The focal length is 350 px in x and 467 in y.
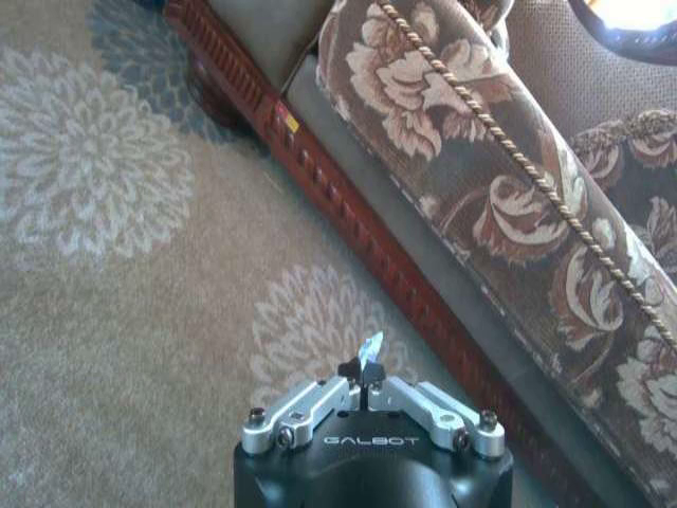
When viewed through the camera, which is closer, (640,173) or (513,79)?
(513,79)

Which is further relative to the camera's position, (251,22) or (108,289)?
(251,22)

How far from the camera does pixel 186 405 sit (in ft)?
1.568

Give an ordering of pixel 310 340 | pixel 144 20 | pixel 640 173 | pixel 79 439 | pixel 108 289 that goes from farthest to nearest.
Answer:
1. pixel 640 173
2. pixel 144 20
3. pixel 310 340
4. pixel 108 289
5. pixel 79 439

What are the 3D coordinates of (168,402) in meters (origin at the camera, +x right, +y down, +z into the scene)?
(-0.238, 0.146, 0.465)

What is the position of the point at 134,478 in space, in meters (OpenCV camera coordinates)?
(-0.248, 0.195, 0.405)

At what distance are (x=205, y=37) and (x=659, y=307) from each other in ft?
2.938

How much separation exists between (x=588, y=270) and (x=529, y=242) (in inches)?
3.94

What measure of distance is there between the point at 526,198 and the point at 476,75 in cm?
16.6

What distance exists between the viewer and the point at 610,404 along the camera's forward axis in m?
0.610

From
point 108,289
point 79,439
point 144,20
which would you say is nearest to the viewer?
point 79,439

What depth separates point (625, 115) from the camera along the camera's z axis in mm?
1064

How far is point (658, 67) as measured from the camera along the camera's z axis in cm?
121.4

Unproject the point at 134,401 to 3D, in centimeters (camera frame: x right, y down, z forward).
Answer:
(-26.9, 13.7, 44.0)

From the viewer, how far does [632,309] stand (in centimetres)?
56.8

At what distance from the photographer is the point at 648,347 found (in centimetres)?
57.6

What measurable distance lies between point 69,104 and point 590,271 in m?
0.881

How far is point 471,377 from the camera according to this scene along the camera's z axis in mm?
770

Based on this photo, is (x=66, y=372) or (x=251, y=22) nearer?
(x=66, y=372)

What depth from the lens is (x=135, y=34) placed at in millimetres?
746

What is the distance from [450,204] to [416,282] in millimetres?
194

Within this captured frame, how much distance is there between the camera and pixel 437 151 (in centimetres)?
56.0

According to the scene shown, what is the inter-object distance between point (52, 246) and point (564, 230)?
0.750 metres
